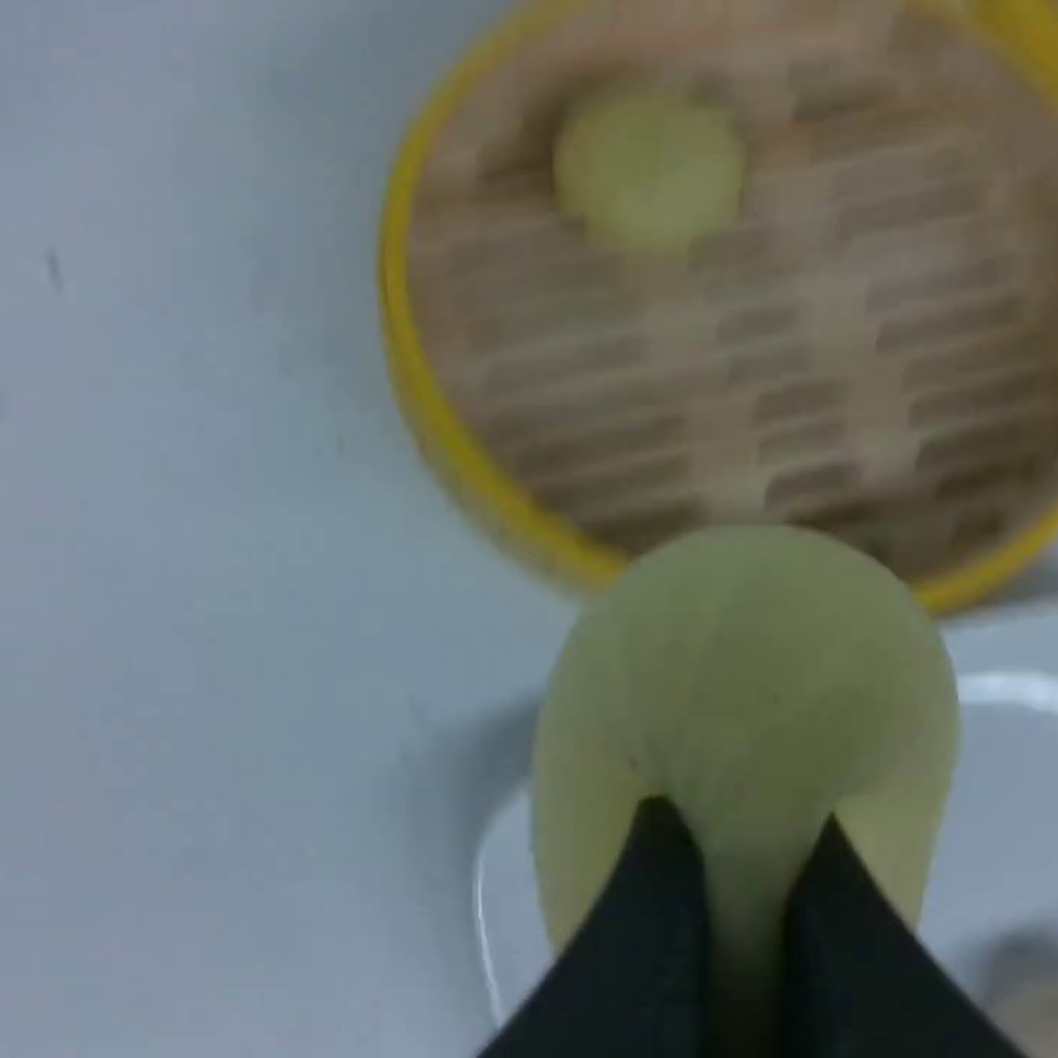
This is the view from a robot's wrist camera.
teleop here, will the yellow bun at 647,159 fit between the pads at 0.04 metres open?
No
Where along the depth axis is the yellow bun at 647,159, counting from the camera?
Approx. 410 millimetres
